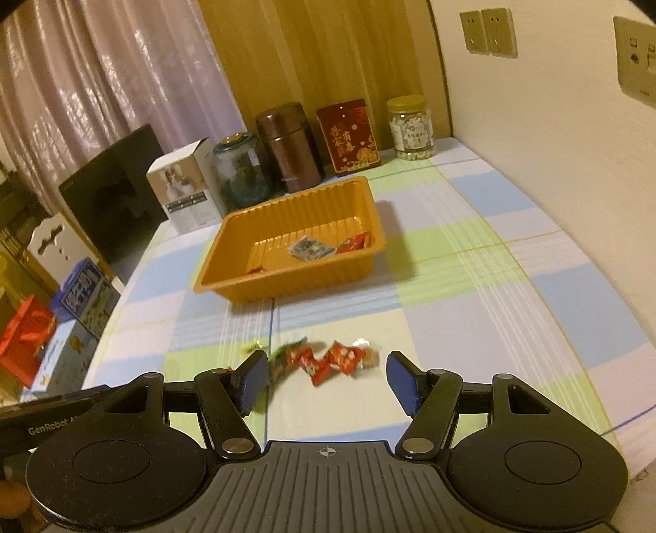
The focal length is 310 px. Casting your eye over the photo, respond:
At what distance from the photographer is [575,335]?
260 millimetres

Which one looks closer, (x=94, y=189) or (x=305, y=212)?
(x=305, y=212)

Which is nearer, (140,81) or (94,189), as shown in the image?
(94,189)

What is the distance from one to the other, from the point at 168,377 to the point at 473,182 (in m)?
0.62

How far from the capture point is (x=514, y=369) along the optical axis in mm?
265

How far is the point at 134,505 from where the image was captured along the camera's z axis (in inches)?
1.32

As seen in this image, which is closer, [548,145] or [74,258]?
[548,145]

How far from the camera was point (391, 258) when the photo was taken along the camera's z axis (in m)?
0.44

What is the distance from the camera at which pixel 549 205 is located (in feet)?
1.32

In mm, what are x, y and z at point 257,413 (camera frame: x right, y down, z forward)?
(-81, 146, 315)

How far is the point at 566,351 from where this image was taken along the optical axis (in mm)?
254

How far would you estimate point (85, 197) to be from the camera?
2.473ft

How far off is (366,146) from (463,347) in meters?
0.49

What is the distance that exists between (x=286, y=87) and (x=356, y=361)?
2.020 ft

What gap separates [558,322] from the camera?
0.28m

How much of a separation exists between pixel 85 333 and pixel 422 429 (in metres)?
1.06

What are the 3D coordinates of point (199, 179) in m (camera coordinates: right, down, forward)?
(-0.282, -0.226, 0.599)
